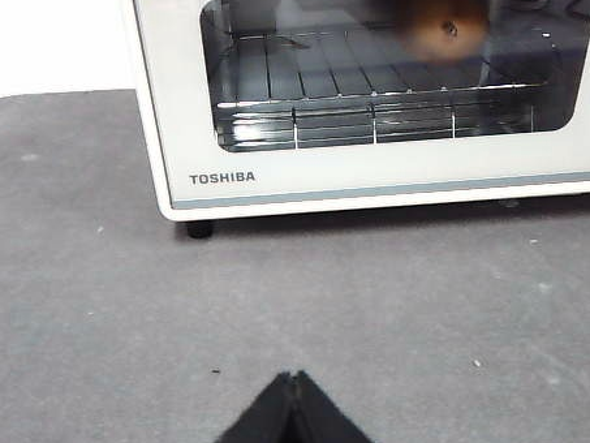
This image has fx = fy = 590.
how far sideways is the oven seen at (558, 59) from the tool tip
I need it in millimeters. Right by 155 mm.
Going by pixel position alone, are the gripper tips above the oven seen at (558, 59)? No.
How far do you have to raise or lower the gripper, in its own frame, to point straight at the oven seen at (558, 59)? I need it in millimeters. Up by 66 mm.
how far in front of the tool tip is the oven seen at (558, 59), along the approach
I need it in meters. 0.264 m.
